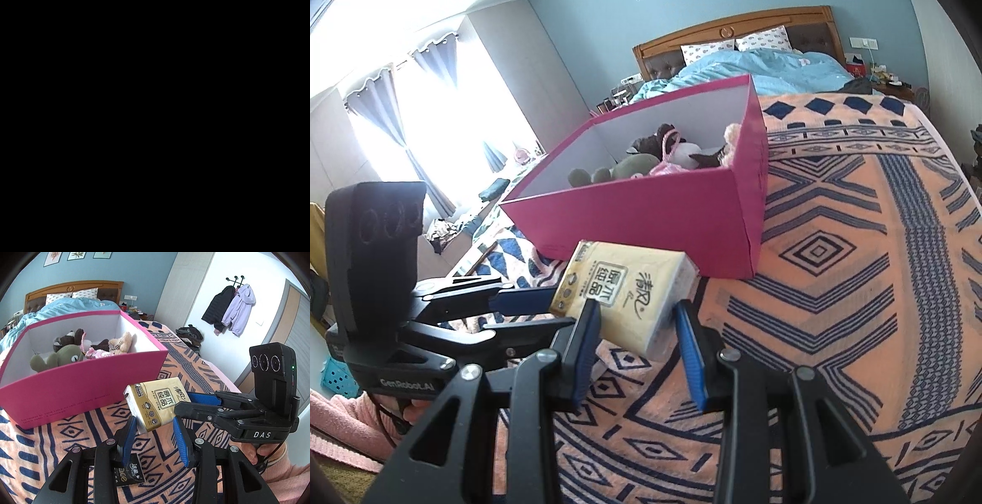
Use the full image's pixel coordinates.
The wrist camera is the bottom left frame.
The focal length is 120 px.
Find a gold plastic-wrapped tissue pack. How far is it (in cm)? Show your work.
Pixel: (157, 403)
Edges: (150, 381), (167, 424)
Apparent size = √((167 - 150)² + (424 - 381)²) = 46 px
Physical size ≈ 4.9 cm
Distance from the camera = focal length × physical size / apparent size = 120 × 4.9 / 46 = 12.8 cm
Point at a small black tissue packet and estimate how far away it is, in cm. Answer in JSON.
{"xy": [131, 474], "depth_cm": 12.1}
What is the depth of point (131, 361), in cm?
15.5
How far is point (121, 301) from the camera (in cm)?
161.7
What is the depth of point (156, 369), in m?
0.201
